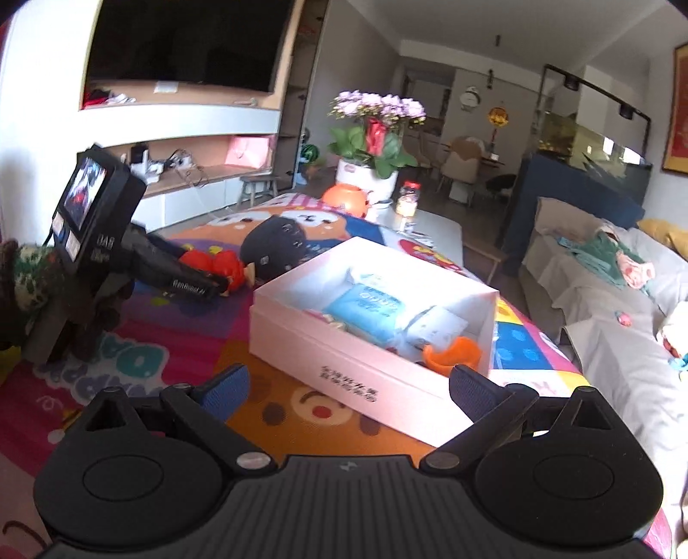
Figure out whether the red toy at [218, 266] or the sofa at [623, 310] is nearer the camera.
[a] the red toy
[b] the sofa

a

Say which is more distant from the camera: the spot at [218, 350] or the spot at [271, 142].
[a] the spot at [218, 350]
[b] the spot at [271, 142]

b

The sofa at [623, 310] is how far from the white open box at [374, 318]?
[a] 1.553 meters
[b] 2.279 meters
[c] 1.058 meters
[d] 3.345 meters

c

What is the distance between the camera and the spot at [618, 357]?
[a] 1.038 meters
[b] 1.835 meters
[c] 3.244 meters
[d] 0.587 meters

d

How far into the scene is the white open box at [374, 318], counting from the camera?
[a] 0.142 meters
[b] 0.307 meters

b

Distance of the orange cup at [452, 352] from the lens?
[a] 0.183 meters
[b] 0.065 meters
[c] 0.109 meters
[d] 0.306 meters

d

Could you figure out which of the spot at [323, 53] and the spot at [521, 177] is farther away?
[a] the spot at [323, 53]
[b] the spot at [521, 177]

a

